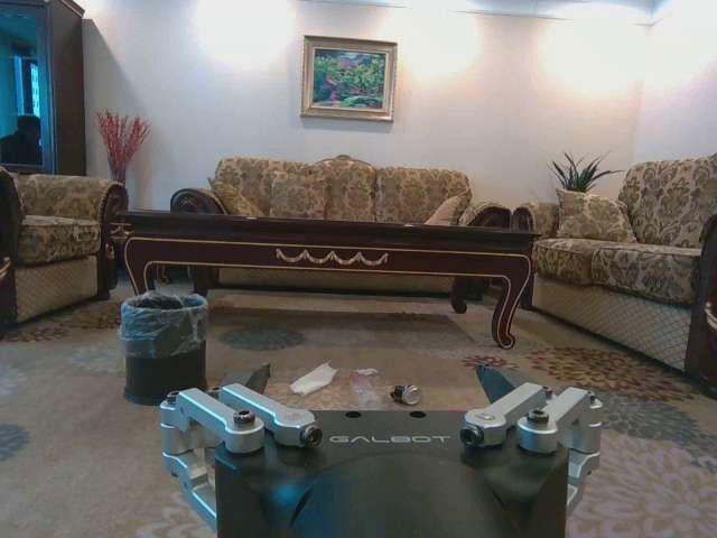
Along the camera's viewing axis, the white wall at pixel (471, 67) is 375 cm out.
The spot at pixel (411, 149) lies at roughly 381 cm from the camera.
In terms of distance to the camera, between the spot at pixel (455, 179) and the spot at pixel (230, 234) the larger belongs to the spot at pixel (455, 179).
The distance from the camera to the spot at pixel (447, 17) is 370 cm.
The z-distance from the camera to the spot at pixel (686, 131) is 336 cm.
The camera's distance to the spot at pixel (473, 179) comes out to 386 cm.
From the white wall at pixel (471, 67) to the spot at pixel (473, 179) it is 95 cm.
